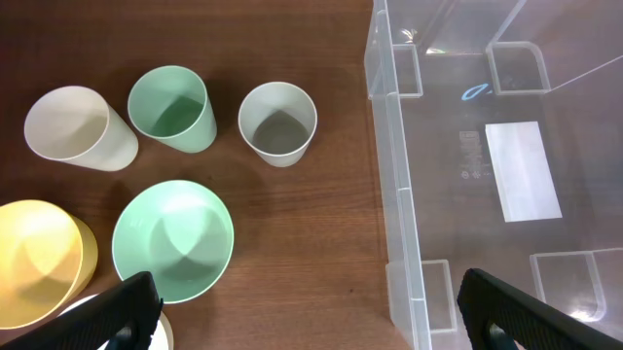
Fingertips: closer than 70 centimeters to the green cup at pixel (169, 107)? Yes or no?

Yes.

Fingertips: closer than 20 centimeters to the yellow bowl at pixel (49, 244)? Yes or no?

No.

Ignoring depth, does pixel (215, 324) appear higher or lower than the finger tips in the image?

Lower.

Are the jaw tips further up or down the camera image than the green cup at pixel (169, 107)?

Down.

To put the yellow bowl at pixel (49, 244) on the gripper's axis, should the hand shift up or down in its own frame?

Down.

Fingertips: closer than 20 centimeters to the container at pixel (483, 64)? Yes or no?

No.

